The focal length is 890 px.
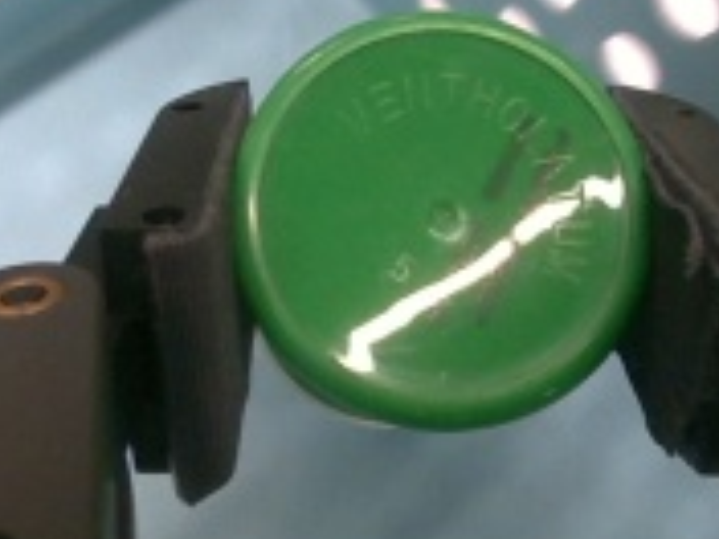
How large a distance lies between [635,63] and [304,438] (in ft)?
0.26

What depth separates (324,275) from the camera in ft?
0.26

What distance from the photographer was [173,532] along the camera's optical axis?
0.15 meters

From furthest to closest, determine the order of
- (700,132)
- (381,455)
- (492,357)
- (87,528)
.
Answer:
(381,455) > (700,132) > (492,357) > (87,528)

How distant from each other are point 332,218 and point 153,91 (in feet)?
0.30

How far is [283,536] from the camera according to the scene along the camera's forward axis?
0.15 meters

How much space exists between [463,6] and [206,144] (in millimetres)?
67

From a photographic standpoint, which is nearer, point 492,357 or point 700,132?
point 492,357

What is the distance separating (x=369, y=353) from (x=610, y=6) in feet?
0.19

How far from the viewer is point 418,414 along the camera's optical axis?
2.98 inches

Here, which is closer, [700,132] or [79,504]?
[79,504]

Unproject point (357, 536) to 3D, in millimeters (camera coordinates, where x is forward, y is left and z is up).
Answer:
(147, 0, -44)

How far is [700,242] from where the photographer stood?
75 mm

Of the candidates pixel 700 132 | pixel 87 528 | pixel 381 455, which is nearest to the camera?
pixel 87 528

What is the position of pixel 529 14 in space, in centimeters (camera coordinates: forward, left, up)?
(12.4, -2.4, 3.6)

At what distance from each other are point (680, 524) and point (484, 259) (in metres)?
0.09

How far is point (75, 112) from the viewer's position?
15.8 centimetres

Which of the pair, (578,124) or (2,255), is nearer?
(578,124)

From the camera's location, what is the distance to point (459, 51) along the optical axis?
83 mm

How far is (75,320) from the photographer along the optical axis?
0.228 feet

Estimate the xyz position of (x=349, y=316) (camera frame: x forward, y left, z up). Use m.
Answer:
(0.078, 0.001, -0.004)

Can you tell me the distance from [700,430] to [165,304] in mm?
49

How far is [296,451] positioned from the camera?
0.15 metres
